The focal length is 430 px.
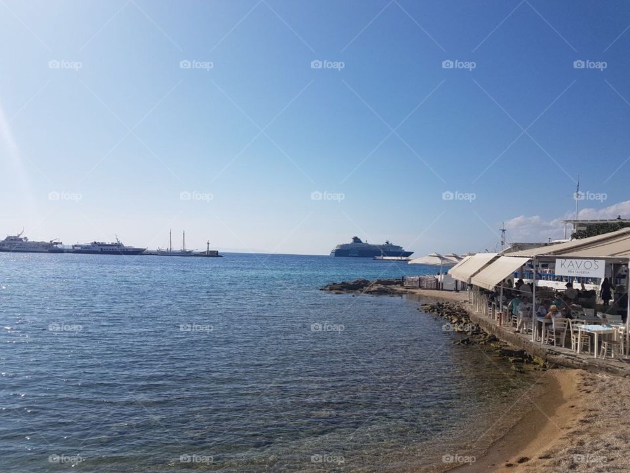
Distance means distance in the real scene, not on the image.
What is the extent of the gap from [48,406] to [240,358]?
621 cm

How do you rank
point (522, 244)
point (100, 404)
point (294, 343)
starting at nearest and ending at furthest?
point (100, 404) → point (294, 343) → point (522, 244)

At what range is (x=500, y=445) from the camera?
27.3 feet

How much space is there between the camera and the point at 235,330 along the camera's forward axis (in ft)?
69.3

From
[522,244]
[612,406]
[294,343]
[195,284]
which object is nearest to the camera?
[612,406]

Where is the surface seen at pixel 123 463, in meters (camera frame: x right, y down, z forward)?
(-3.44, 4.07, 7.70)

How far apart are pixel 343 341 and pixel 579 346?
30.5ft

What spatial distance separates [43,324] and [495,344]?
21.2m

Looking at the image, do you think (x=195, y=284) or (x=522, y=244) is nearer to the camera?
(x=522, y=244)

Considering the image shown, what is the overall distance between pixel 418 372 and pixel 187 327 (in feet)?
41.3

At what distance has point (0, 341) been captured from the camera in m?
17.4

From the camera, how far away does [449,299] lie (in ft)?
120

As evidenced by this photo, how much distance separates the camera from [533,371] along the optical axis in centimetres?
1275

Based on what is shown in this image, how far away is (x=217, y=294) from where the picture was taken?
136 ft

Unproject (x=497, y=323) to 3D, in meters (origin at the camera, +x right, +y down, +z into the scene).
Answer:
(7.84, 3.75, 18.45)

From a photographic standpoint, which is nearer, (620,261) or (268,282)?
(620,261)

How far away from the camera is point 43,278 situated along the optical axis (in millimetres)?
55625

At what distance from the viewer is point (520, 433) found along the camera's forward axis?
344 inches

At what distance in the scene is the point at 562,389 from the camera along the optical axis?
1083 cm

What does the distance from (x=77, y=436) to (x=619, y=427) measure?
1044 centimetres

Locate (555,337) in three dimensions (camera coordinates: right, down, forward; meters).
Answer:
(7.45, 3.12, 13.27)

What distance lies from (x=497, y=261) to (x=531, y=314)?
2230 millimetres

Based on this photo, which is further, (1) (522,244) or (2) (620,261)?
(1) (522,244)
